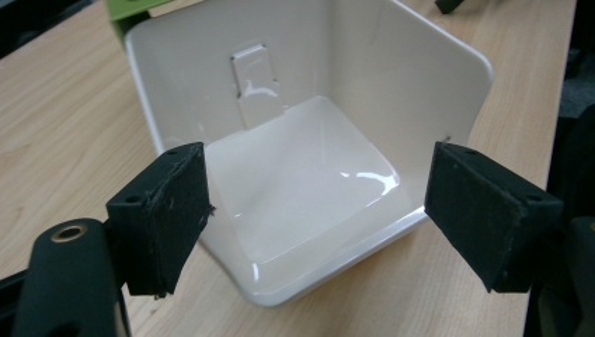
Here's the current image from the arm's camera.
### Of the spot at (218, 280) and the spot at (86, 180), which sits deeper in the scene?
the spot at (86, 180)

### Of the spot at (438, 281) and the white drawer at pixel (309, 84), which sits deeper in the scene?
the white drawer at pixel (309, 84)

### Of the spot at (117, 65) and the spot at (139, 322), which sits deeper in the scene?
the spot at (117, 65)

